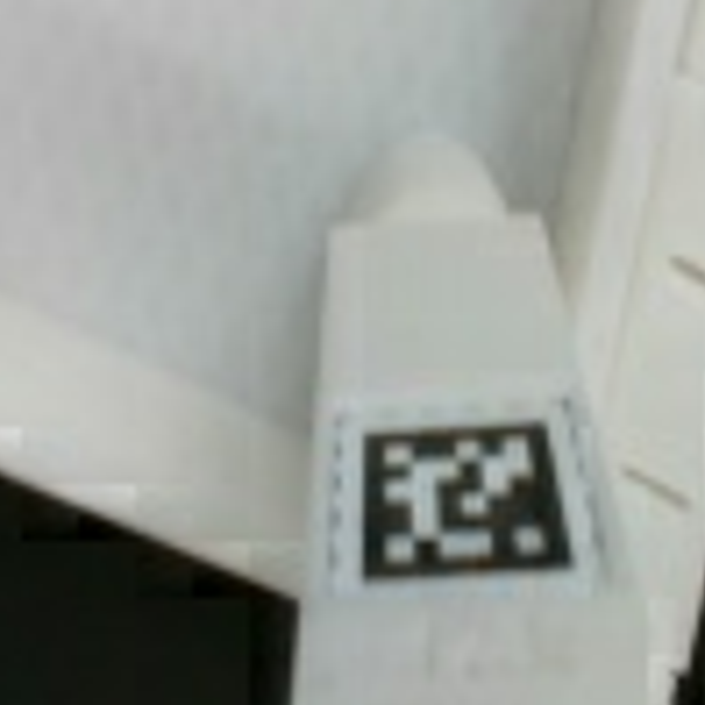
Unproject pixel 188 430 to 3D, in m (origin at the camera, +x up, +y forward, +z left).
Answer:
(-0.007, 0.191, 0.027)

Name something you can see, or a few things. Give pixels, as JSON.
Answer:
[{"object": "leg", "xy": [480, 573]}]

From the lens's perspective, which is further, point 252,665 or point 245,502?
point 252,665

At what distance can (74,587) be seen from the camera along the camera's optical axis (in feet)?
0.684

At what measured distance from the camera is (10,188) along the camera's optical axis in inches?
7.65

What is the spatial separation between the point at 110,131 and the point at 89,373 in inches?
0.92

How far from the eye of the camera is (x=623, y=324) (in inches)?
6.77

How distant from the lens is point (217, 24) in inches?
7.51

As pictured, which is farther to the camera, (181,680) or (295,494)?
(181,680)

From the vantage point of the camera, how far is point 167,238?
0.645 ft

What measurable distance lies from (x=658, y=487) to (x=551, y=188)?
0.037 m

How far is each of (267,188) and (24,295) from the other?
4.2cm

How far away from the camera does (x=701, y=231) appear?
0.170 meters

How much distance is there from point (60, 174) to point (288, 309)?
0.040 metres

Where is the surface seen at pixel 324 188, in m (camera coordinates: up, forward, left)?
(0.016, 0.196, 0.005)

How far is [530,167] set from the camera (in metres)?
0.195

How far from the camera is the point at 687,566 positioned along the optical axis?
0.583 ft
